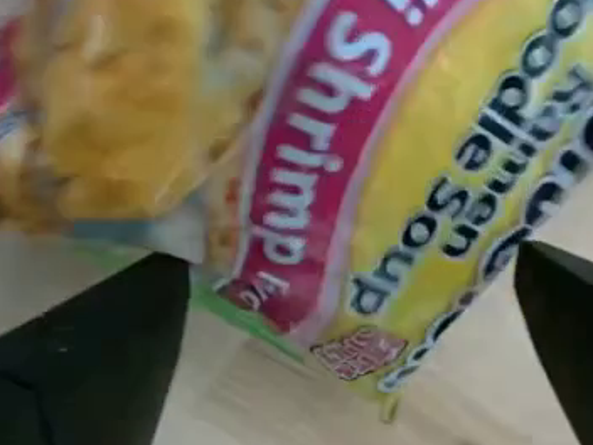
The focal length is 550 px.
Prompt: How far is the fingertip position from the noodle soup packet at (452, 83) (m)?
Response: I estimate 0.048 m.

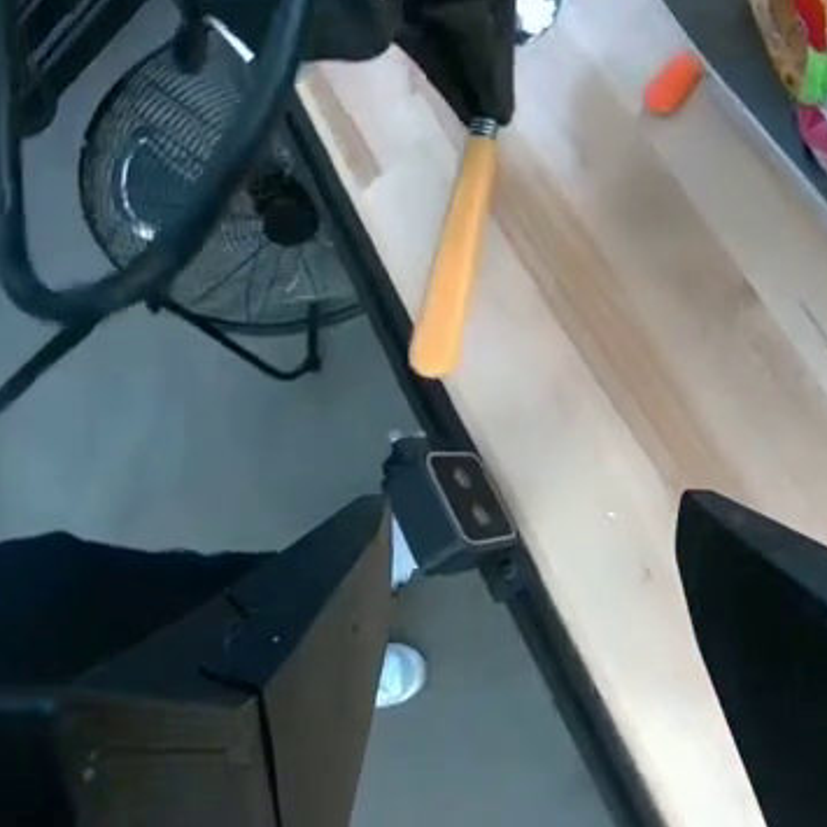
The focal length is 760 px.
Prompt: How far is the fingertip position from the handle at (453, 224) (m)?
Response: I estimate 0.202 m.

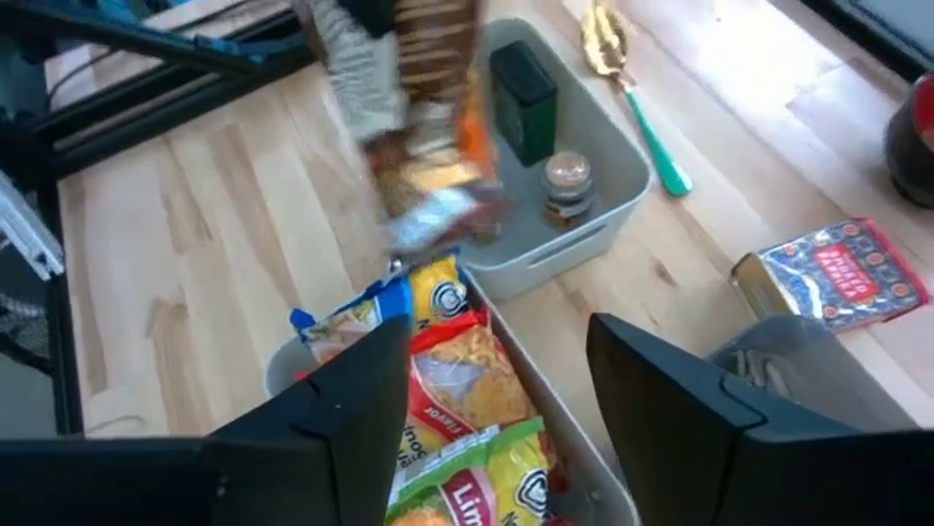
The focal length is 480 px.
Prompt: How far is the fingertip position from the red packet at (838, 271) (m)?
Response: I estimate 0.297 m.

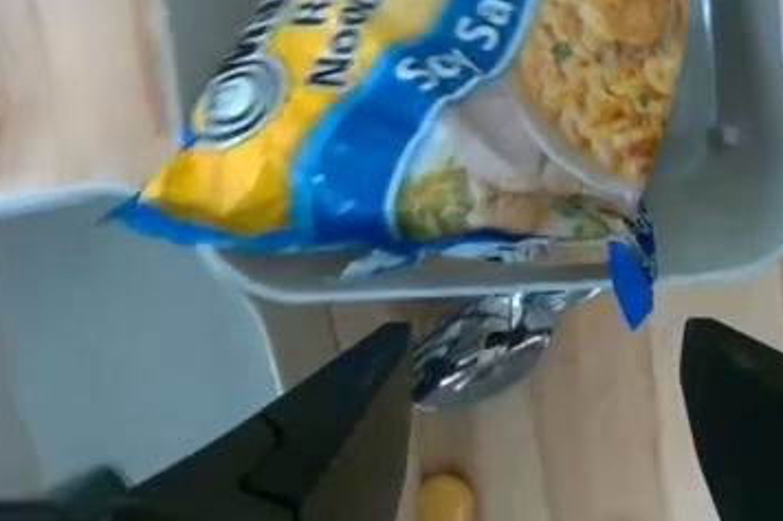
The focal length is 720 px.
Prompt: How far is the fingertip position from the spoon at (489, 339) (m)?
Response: I estimate 0.113 m.

